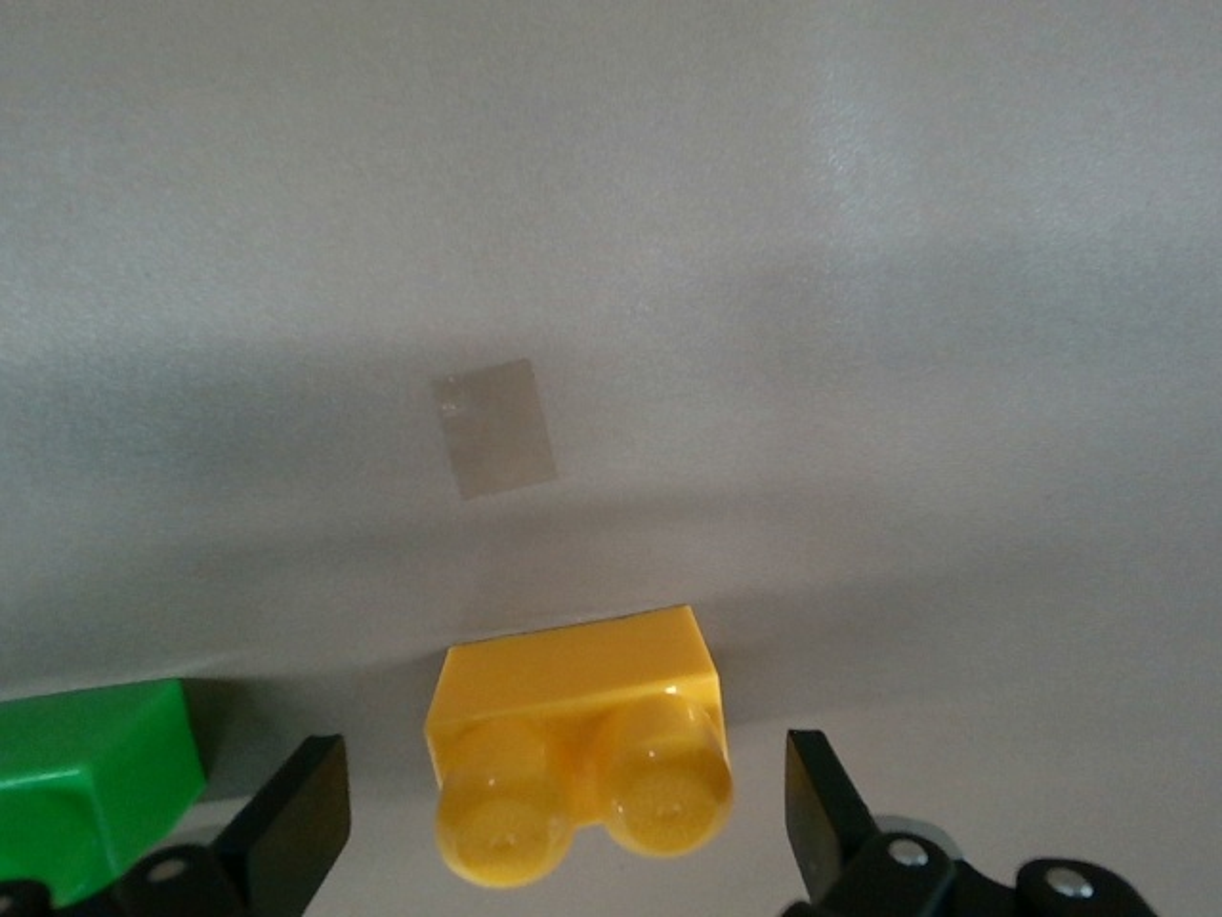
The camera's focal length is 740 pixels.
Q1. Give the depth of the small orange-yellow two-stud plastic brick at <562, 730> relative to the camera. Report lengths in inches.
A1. 6.3 in

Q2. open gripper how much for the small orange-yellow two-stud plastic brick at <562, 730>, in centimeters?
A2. 6.2 cm

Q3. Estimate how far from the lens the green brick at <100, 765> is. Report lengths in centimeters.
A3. 15.2 cm

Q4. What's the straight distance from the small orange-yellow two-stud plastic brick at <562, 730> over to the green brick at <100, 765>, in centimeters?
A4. 9.6 cm

